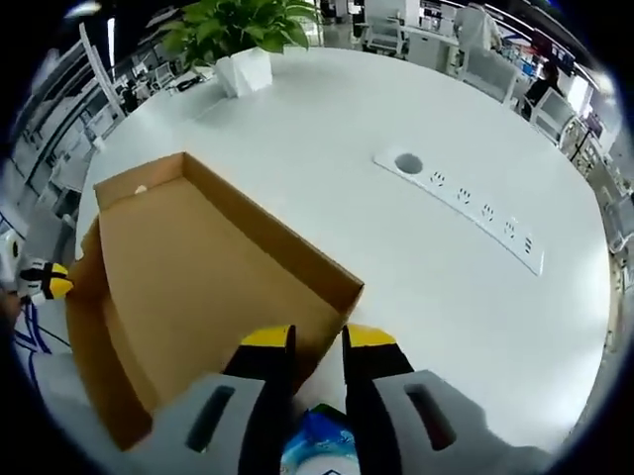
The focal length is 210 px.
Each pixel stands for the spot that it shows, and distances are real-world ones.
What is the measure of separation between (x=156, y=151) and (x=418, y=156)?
1.827 ft

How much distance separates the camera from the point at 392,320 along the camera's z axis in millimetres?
169

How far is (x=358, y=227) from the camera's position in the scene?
0.709 feet

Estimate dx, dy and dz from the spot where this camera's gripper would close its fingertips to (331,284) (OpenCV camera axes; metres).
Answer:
(-0.001, -0.016, 0.033)

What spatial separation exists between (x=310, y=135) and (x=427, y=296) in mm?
274

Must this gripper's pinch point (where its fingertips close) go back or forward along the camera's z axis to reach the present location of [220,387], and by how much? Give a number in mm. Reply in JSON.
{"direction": "back", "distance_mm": 78}

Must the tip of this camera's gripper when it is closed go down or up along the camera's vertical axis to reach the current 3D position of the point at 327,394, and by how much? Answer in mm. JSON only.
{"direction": "down", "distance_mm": 85}

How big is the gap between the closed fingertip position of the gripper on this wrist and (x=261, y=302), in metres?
0.067

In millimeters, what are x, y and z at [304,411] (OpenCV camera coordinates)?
(-12, 158, 136)

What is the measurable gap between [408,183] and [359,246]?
0.109 meters

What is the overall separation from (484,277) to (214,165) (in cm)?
40.2

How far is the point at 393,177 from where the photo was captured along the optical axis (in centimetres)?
24.4

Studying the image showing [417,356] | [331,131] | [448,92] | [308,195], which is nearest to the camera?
[417,356]

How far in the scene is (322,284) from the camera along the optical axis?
0.168 m

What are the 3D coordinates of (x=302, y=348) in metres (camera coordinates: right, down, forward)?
(-0.012, 0.086, 0.139)

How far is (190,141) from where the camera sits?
13.85 inches

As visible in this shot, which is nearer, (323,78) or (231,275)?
(231,275)

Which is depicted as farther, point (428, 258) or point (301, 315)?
point (428, 258)

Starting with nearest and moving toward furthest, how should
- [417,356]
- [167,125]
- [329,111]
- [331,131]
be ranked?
1. [417,356]
2. [331,131]
3. [329,111]
4. [167,125]

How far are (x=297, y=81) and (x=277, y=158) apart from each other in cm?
32.0

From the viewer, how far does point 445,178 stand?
0.237 m

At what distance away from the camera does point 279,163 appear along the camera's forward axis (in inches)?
10.82

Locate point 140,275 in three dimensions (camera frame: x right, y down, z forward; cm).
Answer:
(-17.1, 4.0, 14.4)

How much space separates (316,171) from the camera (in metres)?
0.260

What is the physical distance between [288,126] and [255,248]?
233mm

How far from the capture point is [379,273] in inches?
7.51

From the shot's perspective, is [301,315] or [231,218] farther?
[231,218]
